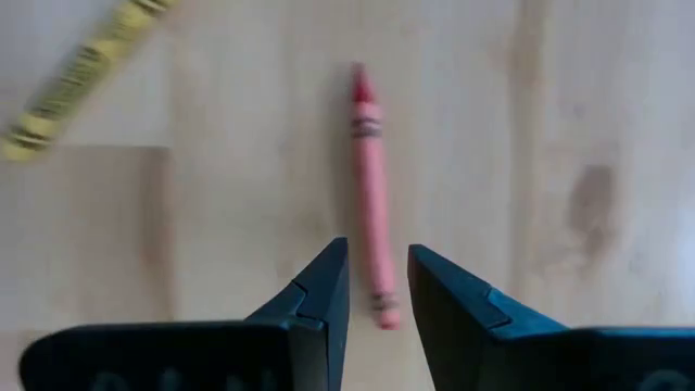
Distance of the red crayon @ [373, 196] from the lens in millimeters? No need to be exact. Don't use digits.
one hundred twenty-seven millimetres
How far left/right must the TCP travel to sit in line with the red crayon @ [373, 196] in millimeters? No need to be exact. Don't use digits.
four millimetres to the left
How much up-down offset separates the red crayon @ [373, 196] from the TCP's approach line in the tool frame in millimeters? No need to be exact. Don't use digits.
eleven millimetres up
